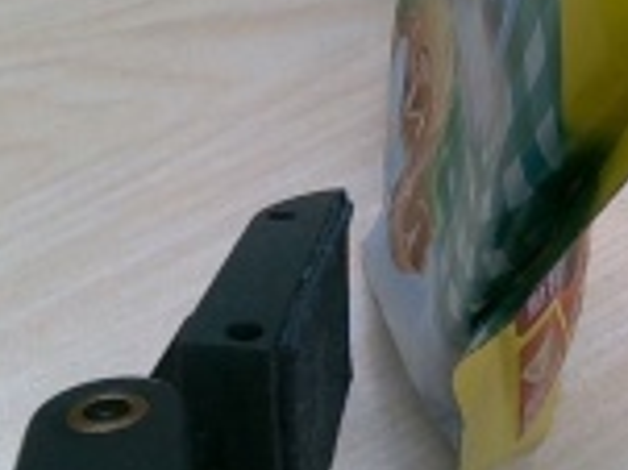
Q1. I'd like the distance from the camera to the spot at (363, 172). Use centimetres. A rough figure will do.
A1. About 19 cm.

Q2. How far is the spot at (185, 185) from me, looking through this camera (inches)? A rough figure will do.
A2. About 7 in.

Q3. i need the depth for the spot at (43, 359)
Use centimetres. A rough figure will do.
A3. About 17 cm.

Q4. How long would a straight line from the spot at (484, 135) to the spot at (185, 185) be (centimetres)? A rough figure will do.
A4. About 11 cm.

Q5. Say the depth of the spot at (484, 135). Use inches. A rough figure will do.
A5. About 3 in.

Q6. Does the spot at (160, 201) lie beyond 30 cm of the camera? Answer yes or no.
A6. No.

